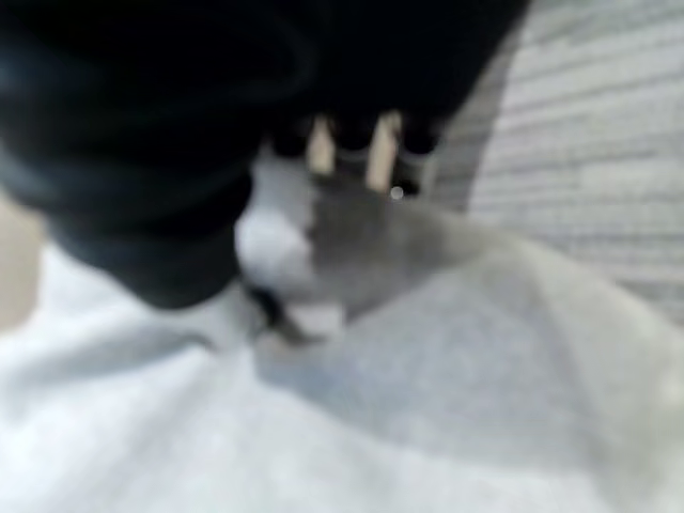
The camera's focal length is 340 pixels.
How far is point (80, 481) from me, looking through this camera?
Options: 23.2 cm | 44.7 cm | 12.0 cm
12.0 cm
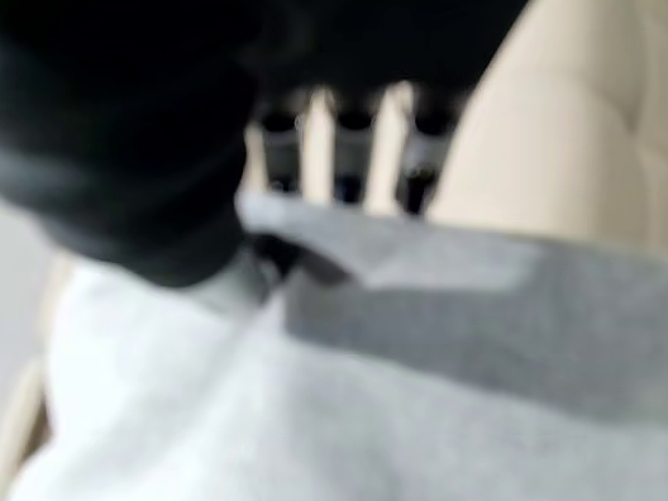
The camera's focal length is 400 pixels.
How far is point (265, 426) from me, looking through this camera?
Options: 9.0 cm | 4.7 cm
9.0 cm
